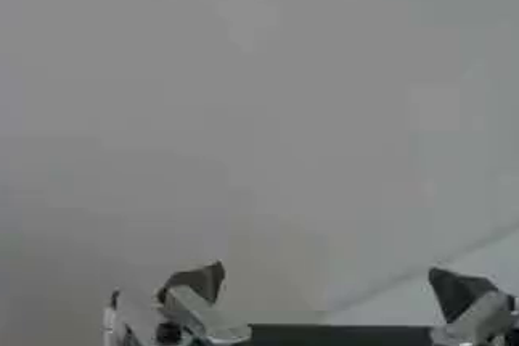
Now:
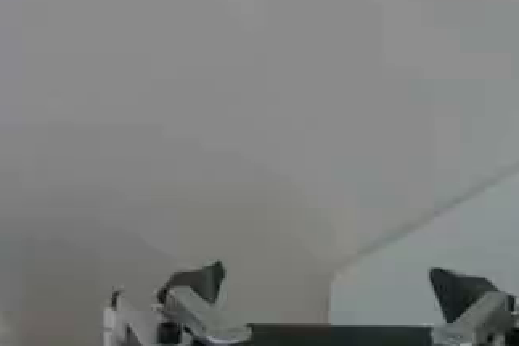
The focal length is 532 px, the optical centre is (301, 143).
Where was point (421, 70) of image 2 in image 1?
[423, 125]
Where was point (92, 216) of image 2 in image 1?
[84, 244]
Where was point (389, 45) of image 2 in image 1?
[393, 99]
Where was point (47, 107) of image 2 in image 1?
[50, 132]
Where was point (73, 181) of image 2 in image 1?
[68, 207]
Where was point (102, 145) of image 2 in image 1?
[101, 174]
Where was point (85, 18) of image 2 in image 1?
[97, 49]
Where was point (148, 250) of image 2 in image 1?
[137, 282]
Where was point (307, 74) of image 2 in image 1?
[310, 121]
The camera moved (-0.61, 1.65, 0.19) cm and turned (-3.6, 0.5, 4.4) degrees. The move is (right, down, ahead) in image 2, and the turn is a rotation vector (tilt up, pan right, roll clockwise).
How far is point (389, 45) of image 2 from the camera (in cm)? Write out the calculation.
Same point in image 1: (393, 99)
Lens distortion: small
Corrected for the turn = (393, 99) rotated by (3.6, -0.5, -4.4) degrees = (384, 58)
Parallax in y = 58 − 45 = 13 px
Pixels from centre = 58 − 143 = -85 px
Depth = (focal length × move down − pixels from centre × move ahead) / parallax = (532 × 1.65 − (-85) × 0.19) / 13 = (877.8 − (-16.15)) / 13 = 893.95 / 13 = 68.8 cm
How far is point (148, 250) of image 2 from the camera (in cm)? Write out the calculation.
Same point in image 1: (137, 282)
Lens distortion: small
Corrected for the turn = (137, 282) rotated by (3.6, -0.5, -4.4) degrees = (144, 259)
Parallax in y = 259 − 250 = 9 px, too small to triangulate
Depth ≈ 82.6 cm
